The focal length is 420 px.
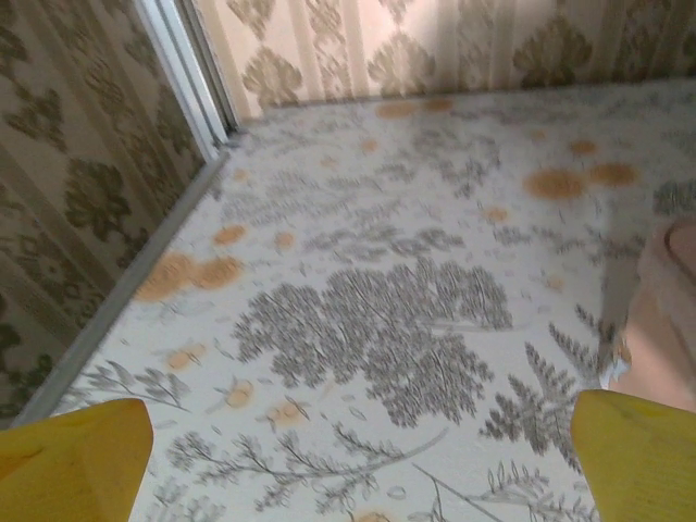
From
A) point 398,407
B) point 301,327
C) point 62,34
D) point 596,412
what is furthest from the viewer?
point 62,34

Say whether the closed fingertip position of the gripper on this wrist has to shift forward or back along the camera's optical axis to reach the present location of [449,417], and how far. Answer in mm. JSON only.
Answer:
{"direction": "forward", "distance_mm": 99}

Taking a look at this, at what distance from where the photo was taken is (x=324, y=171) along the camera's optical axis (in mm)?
359

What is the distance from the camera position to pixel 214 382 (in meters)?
0.226

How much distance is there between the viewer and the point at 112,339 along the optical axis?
259mm

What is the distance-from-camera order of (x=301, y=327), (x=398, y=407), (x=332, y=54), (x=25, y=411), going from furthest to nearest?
(x=332, y=54) → (x=25, y=411) → (x=301, y=327) → (x=398, y=407)

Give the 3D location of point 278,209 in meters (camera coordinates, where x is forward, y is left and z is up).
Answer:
(0.330, 0.057, 0.041)

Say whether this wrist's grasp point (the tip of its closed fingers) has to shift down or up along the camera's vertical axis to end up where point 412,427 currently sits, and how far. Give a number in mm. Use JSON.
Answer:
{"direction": "down", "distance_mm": 41}

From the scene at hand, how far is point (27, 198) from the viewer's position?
0.972 feet

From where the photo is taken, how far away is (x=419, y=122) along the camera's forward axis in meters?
0.393

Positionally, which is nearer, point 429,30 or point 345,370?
point 345,370

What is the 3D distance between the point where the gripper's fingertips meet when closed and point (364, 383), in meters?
0.121

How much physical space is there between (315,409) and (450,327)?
8.2 cm

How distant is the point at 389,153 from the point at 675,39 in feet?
0.892

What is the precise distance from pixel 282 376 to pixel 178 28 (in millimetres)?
370

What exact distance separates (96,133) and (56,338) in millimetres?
170

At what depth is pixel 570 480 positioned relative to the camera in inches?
6.57

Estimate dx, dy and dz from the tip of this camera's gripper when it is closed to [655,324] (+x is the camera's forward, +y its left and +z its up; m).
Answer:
(0.050, -0.102, 0.013)

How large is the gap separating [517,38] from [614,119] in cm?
11.9

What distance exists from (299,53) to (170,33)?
12.7 cm

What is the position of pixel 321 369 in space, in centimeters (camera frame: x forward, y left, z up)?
(22.2, 1.6, -5.6)

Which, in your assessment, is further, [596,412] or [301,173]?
[301,173]

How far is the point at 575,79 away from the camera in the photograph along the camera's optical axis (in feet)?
1.329

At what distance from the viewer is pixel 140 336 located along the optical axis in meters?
0.258

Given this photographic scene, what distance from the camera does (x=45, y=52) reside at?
30.8 centimetres

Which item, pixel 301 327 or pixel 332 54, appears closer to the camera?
pixel 301 327

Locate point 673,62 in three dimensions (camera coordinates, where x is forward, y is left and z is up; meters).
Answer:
(0.380, -0.292, 0.180)
